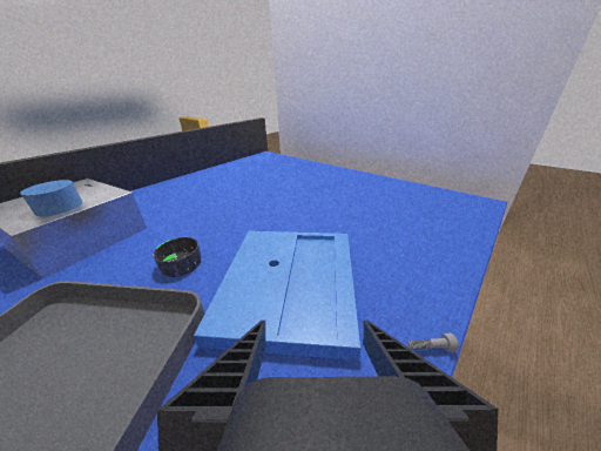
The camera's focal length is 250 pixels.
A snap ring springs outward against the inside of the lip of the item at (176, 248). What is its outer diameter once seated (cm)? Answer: approximately 5.4 cm
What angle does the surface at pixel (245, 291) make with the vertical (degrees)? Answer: approximately 90°
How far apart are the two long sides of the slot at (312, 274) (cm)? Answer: approximately 5.5 cm
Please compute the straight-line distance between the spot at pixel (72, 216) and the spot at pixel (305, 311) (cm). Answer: approximately 34.7 cm
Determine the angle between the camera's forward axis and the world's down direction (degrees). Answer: approximately 59°
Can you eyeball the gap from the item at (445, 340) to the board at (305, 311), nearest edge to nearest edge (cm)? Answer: approximately 4.5 cm
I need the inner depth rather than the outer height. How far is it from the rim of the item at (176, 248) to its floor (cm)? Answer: approximately 2.2 cm
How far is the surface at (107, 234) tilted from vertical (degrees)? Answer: approximately 0°
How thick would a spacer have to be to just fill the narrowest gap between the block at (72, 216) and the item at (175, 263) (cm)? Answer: approximately 11.2 cm
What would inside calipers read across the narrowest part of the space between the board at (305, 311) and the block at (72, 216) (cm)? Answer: approximately 19.7 cm
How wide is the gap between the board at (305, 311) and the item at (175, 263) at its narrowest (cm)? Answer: approximately 5.3 cm
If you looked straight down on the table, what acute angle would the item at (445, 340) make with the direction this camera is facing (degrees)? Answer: approximately 88°
